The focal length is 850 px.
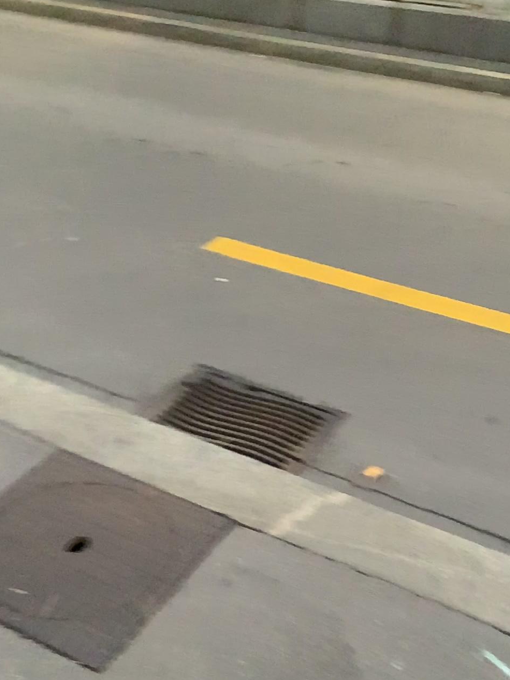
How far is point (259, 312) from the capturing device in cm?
314

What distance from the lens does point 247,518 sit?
2.03 m

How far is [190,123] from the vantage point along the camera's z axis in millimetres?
4952

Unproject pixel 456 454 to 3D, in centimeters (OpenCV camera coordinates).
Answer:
(58, 33, 246)

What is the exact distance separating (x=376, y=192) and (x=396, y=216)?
294 mm

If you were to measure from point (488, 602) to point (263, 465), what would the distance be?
0.68m

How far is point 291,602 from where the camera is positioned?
1.79 m

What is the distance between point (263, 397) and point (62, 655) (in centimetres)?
121

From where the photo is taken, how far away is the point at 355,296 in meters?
3.26

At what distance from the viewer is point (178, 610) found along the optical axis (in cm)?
175

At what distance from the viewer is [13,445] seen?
7.27 ft

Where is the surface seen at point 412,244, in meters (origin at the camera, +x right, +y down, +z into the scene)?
(0.69, -0.42, 3.74)

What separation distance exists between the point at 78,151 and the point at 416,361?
246 cm

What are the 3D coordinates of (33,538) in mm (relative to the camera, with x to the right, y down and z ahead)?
(-505, 453, 1935)

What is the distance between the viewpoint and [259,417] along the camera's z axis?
8.49 ft

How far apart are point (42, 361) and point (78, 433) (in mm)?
546

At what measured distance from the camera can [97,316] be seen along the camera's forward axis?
3055mm
